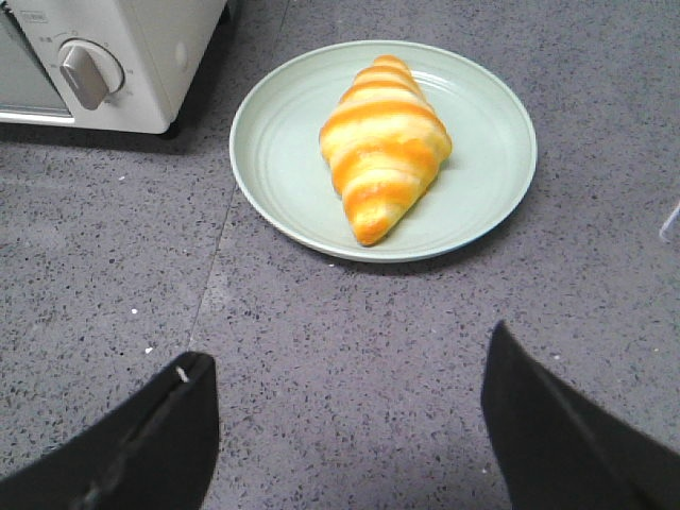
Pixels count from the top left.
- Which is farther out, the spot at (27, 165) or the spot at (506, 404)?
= spot at (27, 165)
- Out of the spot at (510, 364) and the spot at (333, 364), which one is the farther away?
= spot at (333, 364)
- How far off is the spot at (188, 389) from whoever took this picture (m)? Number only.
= 0.097
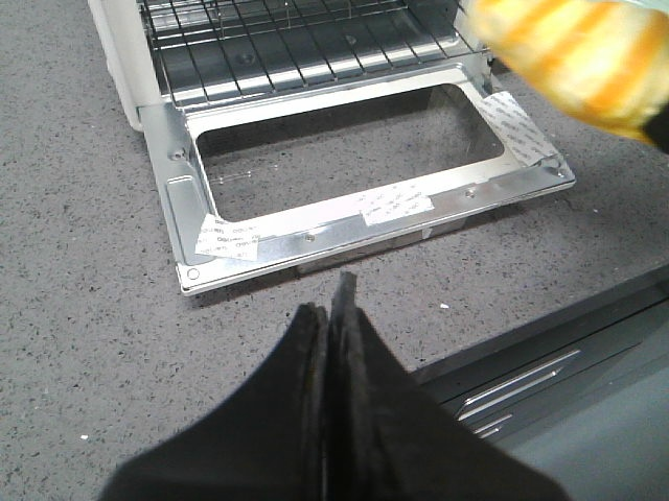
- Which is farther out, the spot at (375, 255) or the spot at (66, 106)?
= spot at (66, 106)
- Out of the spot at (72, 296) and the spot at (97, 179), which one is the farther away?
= spot at (97, 179)
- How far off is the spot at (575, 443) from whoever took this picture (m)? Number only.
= 0.987
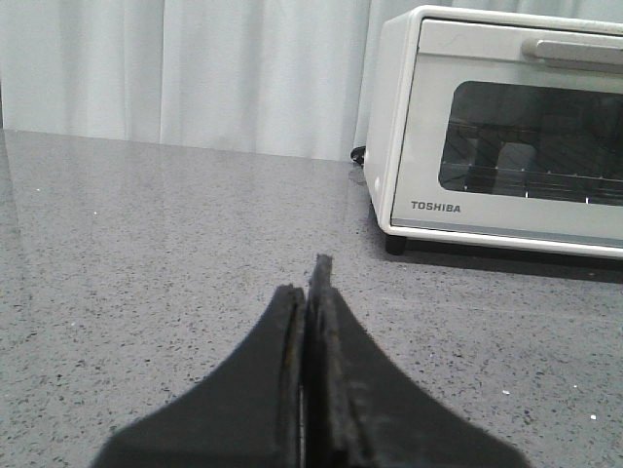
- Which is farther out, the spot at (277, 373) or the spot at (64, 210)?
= spot at (64, 210)
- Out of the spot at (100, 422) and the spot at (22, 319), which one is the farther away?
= spot at (22, 319)
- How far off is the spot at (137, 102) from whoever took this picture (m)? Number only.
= 0.760
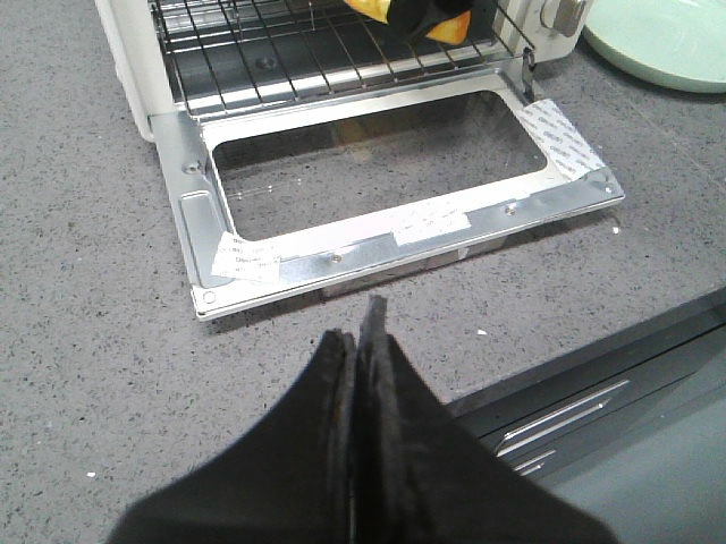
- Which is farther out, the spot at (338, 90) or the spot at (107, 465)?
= spot at (338, 90)
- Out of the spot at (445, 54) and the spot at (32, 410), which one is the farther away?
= spot at (445, 54)
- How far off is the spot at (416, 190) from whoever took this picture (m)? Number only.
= 0.412
